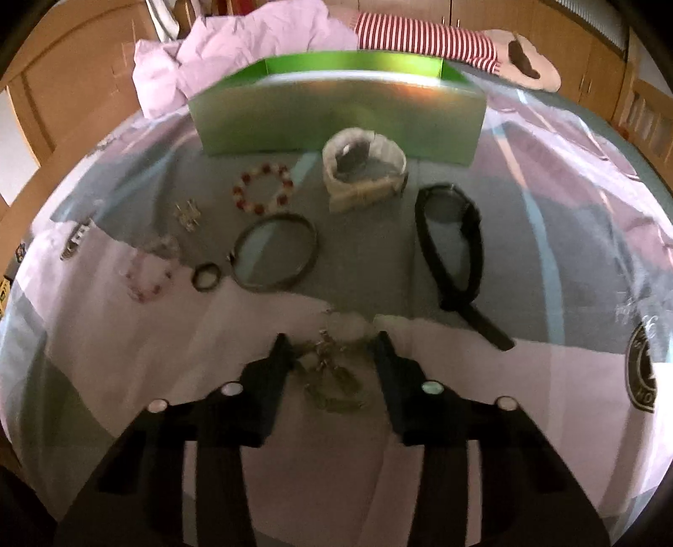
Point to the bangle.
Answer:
(276, 252)

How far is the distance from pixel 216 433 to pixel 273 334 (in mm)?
75

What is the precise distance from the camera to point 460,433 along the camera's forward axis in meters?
0.055

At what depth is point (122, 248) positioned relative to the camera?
174 millimetres

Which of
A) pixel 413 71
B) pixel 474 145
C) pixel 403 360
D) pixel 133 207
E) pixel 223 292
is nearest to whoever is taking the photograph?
pixel 403 360

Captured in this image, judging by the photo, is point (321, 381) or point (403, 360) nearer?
point (403, 360)

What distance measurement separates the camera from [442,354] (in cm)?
11.7

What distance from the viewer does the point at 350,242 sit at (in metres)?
0.160

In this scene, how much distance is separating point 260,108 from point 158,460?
0.792 feet

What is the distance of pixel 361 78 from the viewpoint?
0.510 feet

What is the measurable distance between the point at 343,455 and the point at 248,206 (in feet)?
0.566

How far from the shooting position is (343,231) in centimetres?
16.5

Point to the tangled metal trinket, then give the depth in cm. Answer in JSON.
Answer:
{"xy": [330, 378], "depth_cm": 11.6}

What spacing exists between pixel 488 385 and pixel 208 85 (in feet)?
2.009

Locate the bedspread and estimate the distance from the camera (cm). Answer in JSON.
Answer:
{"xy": [547, 219], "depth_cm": 16.3}

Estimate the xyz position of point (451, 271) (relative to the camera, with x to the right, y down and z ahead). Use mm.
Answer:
(70, -2, 142)

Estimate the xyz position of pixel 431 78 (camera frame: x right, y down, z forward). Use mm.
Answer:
(144, -283, 277)

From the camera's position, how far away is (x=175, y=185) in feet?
0.704

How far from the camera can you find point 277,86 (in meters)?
0.167
